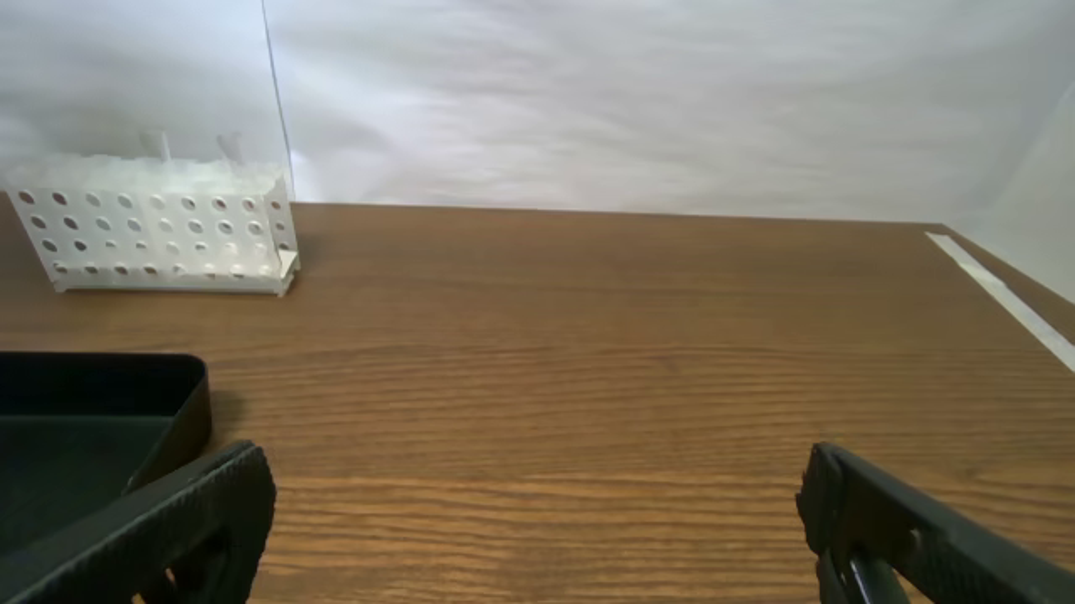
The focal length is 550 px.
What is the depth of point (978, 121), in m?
0.612
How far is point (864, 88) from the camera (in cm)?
58.4
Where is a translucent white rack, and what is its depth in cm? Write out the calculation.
Location: (162, 223)
Endpoints: (151, 287), (152, 159)
Size in pixels = √((152 - 151)² + (287 - 159)²) = 128 px
True size ≈ 10.0 cm
Depth = focal length × true size / size in pixels = 550 × 10.0 / 128 = 43.0 cm
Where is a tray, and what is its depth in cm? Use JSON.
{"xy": [106, 421], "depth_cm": 31.8}
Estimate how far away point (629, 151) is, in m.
0.606
